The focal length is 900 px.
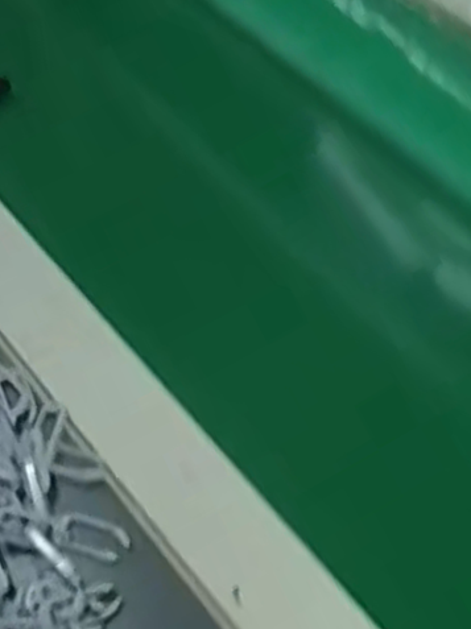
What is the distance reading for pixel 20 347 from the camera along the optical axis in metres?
0.433

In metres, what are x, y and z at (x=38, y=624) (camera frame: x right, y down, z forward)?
(-0.071, 0.113, 0.356)

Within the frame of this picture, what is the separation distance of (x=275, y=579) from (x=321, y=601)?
20 millimetres

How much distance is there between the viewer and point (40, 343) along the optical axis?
432mm

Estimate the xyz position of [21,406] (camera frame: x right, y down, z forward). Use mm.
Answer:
(-93, 39, 415)

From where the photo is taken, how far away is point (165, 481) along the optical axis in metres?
0.389

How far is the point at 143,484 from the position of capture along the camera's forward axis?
1.279 ft

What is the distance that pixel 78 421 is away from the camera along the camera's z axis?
40.9cm

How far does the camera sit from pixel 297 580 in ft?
1.191

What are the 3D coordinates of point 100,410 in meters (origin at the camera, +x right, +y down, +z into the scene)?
(-0.058, 0.041, 0.410)

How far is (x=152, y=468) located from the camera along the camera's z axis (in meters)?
0.392

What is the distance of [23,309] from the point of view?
44.3cm

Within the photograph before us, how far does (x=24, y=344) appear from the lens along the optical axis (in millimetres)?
433
